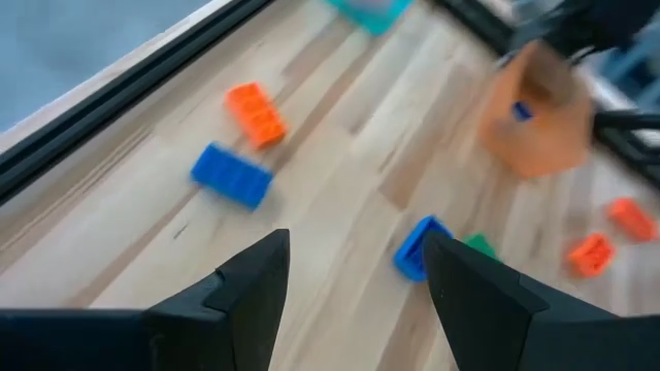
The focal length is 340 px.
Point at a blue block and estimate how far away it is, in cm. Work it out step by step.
Position in the image: (223, 171)
Endpoints: (199, 159), (265, 192)
Size in pixels = sqrt((265 - 199)^2 + (192 - 159)^2) = 74 px
Real size: about 6.4 cm
Depth = focal length * real size / size in pixels = 340 * 6.4 / 74 = 29.4 cm
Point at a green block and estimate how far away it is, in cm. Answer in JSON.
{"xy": [477, 238], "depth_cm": 36.0}
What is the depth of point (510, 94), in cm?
42.7
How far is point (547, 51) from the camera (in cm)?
49.8
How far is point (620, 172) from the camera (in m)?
0.574
